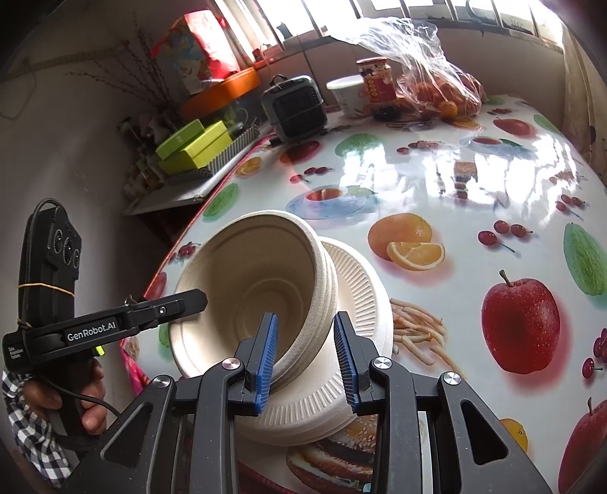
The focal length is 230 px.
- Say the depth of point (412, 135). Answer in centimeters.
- About 32.2 cm.
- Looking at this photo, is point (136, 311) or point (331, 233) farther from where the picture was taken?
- Point (331, 233).
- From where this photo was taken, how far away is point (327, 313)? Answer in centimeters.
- About 11.4 cm.
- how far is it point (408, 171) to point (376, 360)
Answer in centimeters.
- About 26.6 cm.
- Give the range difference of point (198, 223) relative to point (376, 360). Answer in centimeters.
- About 31.9 cm.
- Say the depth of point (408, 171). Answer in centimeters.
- About 26.8 cm.
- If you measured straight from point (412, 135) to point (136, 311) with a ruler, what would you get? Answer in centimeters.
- About 42.6 cm.
